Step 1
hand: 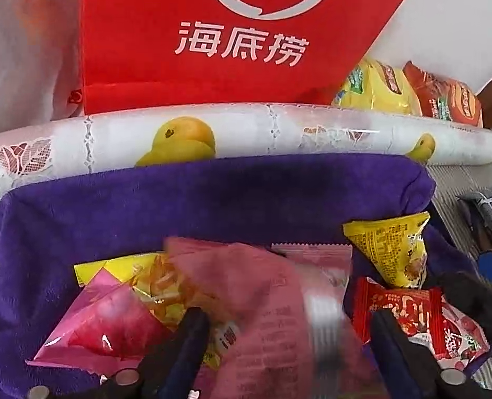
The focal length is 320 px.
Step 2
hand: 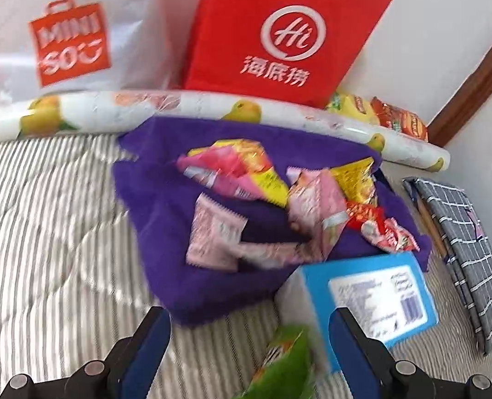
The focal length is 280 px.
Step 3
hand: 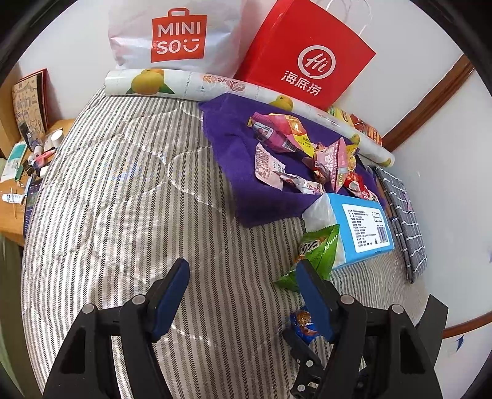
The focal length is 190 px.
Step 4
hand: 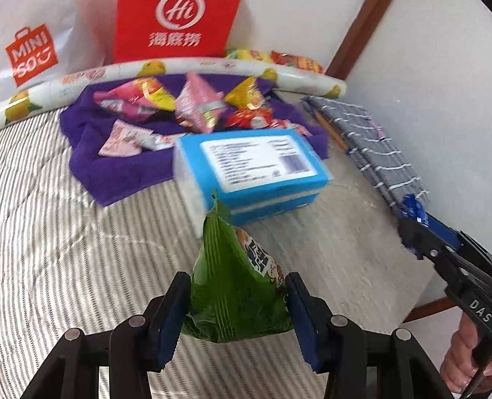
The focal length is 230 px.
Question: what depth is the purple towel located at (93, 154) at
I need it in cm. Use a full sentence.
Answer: Measured from the camera, the purple towel located at (93, 154) is 19.6cm away.

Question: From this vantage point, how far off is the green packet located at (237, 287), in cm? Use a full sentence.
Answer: Relative to the camera, the green packet located at (237, 287) sits at a depth of 9.2cm.

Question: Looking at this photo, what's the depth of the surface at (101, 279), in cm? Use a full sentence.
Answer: The scene depth at the surface at (101, 279) is 16.3cm.

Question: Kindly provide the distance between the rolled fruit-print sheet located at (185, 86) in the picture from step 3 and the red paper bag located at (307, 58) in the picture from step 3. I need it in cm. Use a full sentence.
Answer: Between the rolled fruit-print sheet located at (185, 86) in the picture from step 3 and the red paper bag located at (307, 58) in the picture from step 3, the distance is 24.5cm.

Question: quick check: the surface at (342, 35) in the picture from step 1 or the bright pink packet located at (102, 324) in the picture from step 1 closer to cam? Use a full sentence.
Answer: Out of the surface at (342, 35) in the picture from step 1 and the bright pink packet located at (102, 324) in the picture from step 1, closest to the camera is the bright pink packet located at (102, 324) in the picture from step 1.

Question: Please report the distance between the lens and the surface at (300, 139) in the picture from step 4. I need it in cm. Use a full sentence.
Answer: The camera's distance to the surface at (300, 139) in the picture from step 4 comes out to 27.6cm.

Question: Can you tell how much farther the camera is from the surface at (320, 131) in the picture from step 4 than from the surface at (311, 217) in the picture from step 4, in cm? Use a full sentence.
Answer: Relative to the camera, the surface at (320, 131) in the picture from step 4 is deeper than the surface at (311, 217) in the picture from step 4 by 7.8cm.

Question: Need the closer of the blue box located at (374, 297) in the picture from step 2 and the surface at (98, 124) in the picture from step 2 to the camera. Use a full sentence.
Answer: Of the blue box located at (374, 297) in the picture from step 2 and the surface at (98, 124) in the picture from step 2, the one in front from the camera's view is the blue box located at (374, 297) in the picture from step 2.

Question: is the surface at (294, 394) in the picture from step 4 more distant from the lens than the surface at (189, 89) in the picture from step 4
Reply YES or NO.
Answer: NO.

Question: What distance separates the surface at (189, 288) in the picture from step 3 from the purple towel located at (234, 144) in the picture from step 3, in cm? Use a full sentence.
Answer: distance from the surface at (189, 288) in the picture from step 3 to the purple towel located at (234, 144) in the picture from step 3 is roughly 17.1cm

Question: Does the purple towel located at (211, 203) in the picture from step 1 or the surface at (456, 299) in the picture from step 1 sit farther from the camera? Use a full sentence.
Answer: As for the purple towel located at (211, 203) in the picture from step 1 and the surface at (456, 299) in the picture from step 1, the farther away is the purple towel located at (211, 203) in the picture from step 1.

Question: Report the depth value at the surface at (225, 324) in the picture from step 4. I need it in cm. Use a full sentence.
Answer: From where the picture was taken, the surface at (225, 324) in the picture from step 4 is about 9.1cm away.

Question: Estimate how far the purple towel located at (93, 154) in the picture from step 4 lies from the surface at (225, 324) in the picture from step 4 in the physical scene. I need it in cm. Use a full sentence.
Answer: The surface at (225, 324) in the picture from step 4 and the purple towel located at (93, 154) in the picture from step 4 sit about 21.1cm from each other.

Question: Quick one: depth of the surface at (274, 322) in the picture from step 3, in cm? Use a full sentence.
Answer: From where the picture was taken, the surface at (274, 322) in the picture from step 3 is about 17.3cm away.

